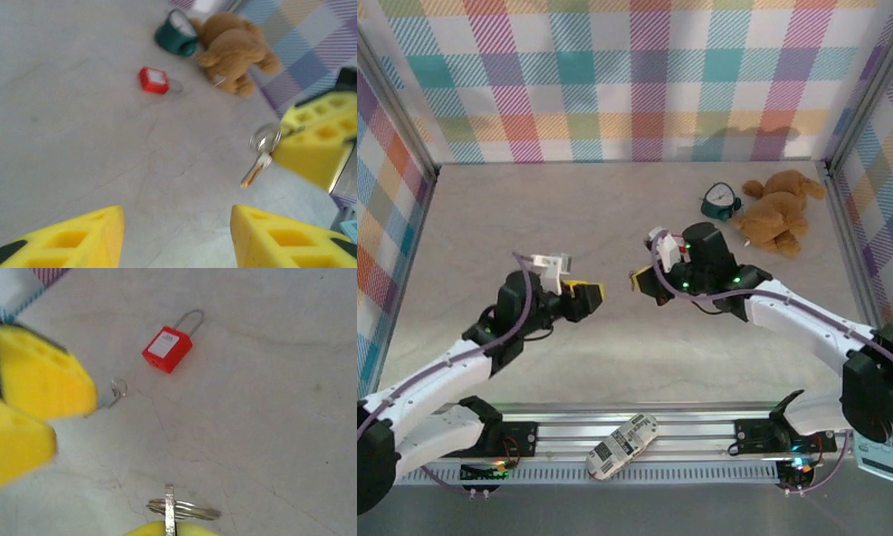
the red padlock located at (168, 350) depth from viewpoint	0.355 m
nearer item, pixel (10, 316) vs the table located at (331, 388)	The table located at (331, 388)
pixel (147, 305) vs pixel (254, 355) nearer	Pixel (254, 355)
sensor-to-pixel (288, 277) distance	0.372 m
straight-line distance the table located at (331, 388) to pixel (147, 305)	0.267 m
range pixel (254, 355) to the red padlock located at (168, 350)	0.093 m
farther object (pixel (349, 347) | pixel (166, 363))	Pixel (166, 363)
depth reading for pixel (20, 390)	0.172 m
